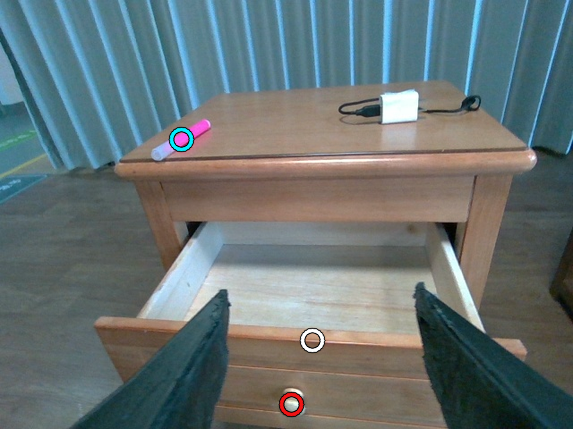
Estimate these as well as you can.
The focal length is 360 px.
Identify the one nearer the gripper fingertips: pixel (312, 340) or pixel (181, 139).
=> Closest is pixel (312, 340).
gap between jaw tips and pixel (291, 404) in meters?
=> I estimate 0.258 m.
